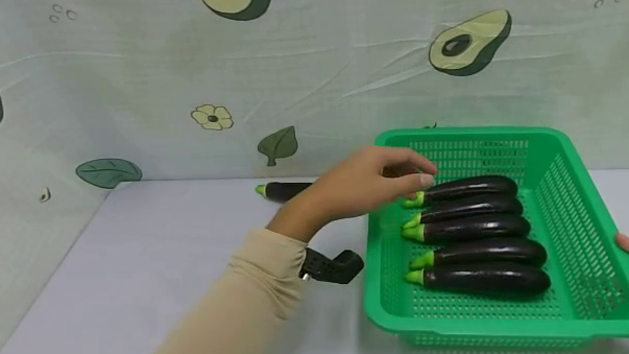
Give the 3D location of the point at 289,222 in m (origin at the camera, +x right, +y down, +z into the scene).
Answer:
(-0.022, 0.046, 0.437)

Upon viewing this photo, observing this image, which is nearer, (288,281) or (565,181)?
(288,281)

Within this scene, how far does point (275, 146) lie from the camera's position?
728mm

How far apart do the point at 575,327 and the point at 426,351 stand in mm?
161

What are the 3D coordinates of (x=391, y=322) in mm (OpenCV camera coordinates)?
(73, 151, 443)

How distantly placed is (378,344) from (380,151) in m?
0.235

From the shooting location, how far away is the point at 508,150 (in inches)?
26.57

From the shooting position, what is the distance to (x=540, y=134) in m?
0.625

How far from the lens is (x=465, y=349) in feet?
1.616

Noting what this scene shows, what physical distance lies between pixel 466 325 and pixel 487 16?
0.370 metres

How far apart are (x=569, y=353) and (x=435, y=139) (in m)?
0.343

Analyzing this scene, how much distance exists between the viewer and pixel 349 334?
538 mm

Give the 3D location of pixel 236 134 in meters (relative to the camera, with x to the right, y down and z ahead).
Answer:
(-0.114, -0.070, 0.720)

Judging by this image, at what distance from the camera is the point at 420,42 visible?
0.560m

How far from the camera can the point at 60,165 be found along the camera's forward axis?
0.711 metres

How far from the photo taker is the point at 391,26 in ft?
1.794

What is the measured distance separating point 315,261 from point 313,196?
0.216 ft

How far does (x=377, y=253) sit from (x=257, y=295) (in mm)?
156

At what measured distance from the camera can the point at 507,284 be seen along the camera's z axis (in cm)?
54.6
